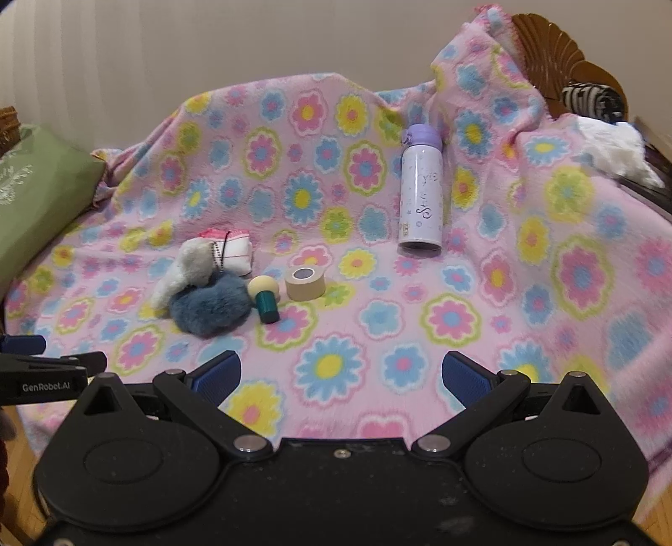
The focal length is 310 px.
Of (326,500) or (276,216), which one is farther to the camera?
(276,216)

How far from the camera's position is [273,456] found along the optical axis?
5.3 centimetres

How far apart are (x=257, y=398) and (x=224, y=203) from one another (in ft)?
1.093

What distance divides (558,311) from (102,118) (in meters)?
0.845

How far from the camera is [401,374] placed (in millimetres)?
270

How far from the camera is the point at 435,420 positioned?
231mm

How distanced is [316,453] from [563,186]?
31.2cm

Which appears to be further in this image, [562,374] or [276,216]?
[276,216]

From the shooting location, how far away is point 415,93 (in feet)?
1.449

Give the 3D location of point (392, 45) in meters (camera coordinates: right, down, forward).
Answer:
(0.078, -0.378, 0.403)

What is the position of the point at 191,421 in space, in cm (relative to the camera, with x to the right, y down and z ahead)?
(-3.6, 3.3, 6.1)

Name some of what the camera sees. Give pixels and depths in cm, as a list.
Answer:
- tape roll (305, 284): 36.1 cm
- lilac bottle (420, 193): 41.2 cm
- small green-and-cream stopper (265, 300): 34.2 cm

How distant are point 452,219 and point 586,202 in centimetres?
22.7

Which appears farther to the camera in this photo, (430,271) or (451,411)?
(430,271)

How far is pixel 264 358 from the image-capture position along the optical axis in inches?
11.58

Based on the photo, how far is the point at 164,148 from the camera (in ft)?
1.463

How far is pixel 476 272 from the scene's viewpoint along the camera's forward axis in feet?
1.236

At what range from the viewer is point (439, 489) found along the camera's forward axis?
0.044m
